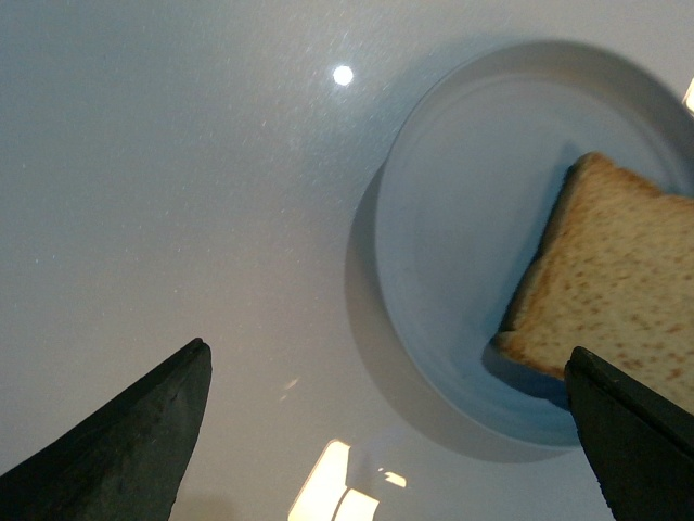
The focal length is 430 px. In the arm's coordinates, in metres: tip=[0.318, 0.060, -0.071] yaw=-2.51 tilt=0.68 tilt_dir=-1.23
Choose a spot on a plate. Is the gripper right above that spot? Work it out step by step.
Plate: at (466, 217)
Spot straight below the gripper: (306, 336)
Gap right in the picture ≈ 0.079 m
Gap up in the picture ≈ 0.062 m
Picture right, in the arm's axes = (cos(yaw), sin(yaw)) = (cos(-2.51), sin(-2.51)) = (-0.807, -0.590)
Picture up, in the arm's axes = (-sin(yaw), cos(yaw)) = (0.590, -0.807)
Move = gap right × picture right + gap up × picture up = 0.079 × (-0.807, -0.590) + 0.062 × (0.590, -0.807) = (-0.027, -0.097) m
New position = tip + move = (0.318, 0.060) + (-0.027, -0.097) = (0.291, -0.037) m
Distance to move = √((-0.027)² + (-0.097)²) = 0.101 m
Lined up (within 0.02 m)? 0.101 ≥ 0.02, so no
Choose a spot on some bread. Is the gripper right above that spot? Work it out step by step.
Bread: at (618, 293)
Spot straight below the gripper: (306, 336)
Gap right in the picture ≈ 0.137 m
Gap up in the picture ≈ 0.024 m
Picture right, in the arm's axes = (cos(yaw), sin(yaw)) = (cos(-2.51), sin(-2.51)) = (-0.807, -0.590)
Picture up, in the arm's axes = (-sin(yaw), cos(yaw)) = (0.590, -0.807)
Move = gap right × picture right + gap up × picture up = 0.137 × (-0.807, -0.590) + 0.024 × (0.590, -0.807) = (-0.096, -0.100) m
New position = tip + move = (0.318, 0.060) + (-0.096, -0.100) = (0.222, -0.040) m
Distance to move = √((-0.096)² + (-0.100)²) = 0.139 m
Lined up (within 0.02 m)? 0.139 ≥ 0.02, so no
